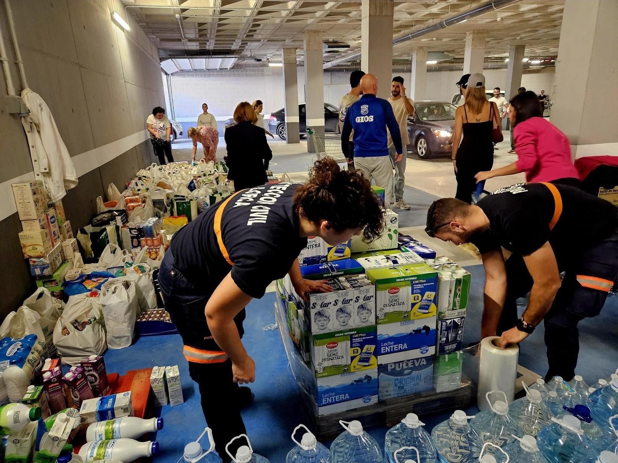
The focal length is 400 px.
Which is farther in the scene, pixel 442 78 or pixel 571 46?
pixel 442 78

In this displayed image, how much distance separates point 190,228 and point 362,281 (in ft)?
2.66

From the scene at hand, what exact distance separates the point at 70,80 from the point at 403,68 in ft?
64.4

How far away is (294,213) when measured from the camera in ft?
4.25

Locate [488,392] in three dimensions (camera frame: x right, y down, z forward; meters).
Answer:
(0.64, 0.58, 1.42)

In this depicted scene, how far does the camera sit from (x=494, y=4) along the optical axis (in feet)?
24.6

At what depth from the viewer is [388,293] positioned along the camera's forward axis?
1834mm

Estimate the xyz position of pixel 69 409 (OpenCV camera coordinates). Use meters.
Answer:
(-1.07, 0.79, 1.77)

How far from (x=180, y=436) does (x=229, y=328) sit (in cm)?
101

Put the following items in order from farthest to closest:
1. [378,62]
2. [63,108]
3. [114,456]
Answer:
[378,62] > [63,108] > [114,456]

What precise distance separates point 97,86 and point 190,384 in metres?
4.69

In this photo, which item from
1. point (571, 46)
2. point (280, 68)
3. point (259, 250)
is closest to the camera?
point (259, 250)

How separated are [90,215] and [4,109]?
1832 millimetres

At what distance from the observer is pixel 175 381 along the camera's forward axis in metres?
2.14

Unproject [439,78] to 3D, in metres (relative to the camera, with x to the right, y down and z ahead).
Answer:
(7.24, -8.53, 22.08)

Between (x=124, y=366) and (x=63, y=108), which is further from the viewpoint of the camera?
(x=63, y=108)

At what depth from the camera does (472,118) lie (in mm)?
3797

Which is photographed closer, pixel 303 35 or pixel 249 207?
pixel 249 207

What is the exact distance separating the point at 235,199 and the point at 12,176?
2.34m

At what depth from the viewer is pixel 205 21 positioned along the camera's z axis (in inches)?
376

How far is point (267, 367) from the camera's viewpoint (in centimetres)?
243

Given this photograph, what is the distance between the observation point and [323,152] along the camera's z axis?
258 inches

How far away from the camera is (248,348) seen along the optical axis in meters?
2.63
